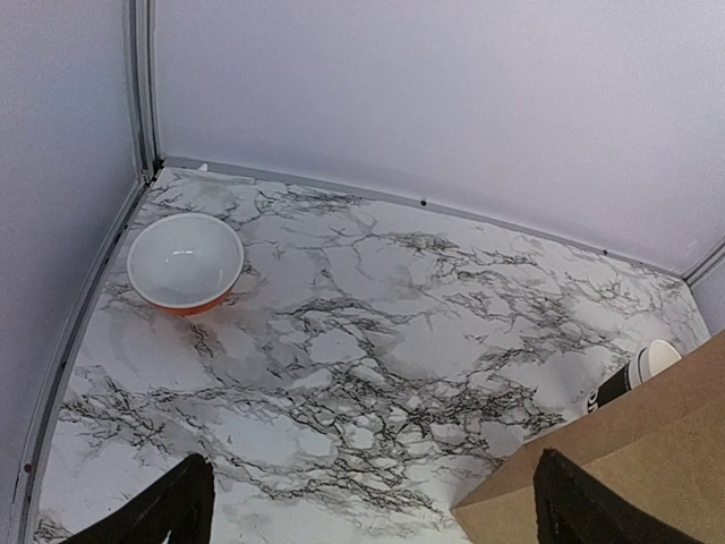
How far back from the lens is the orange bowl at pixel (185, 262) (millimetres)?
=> 375
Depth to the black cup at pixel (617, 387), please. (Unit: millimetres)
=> 352
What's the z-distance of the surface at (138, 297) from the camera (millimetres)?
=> 358
